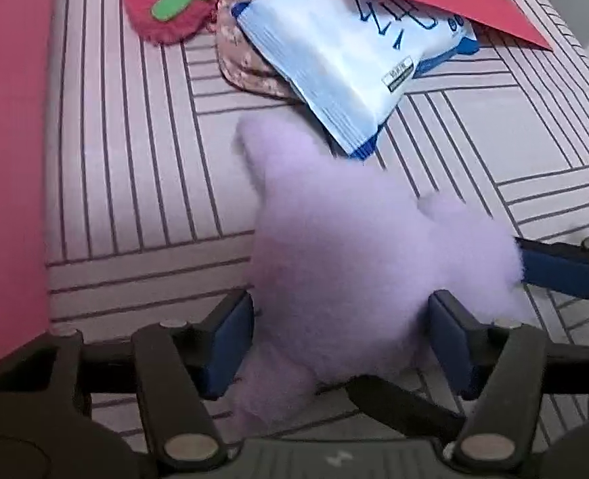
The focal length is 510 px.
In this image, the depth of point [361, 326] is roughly 147 millimetres.
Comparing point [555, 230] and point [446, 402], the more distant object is point [555, 230].
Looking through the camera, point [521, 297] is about 193 millimetres away.
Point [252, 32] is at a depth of 200 millimetres.
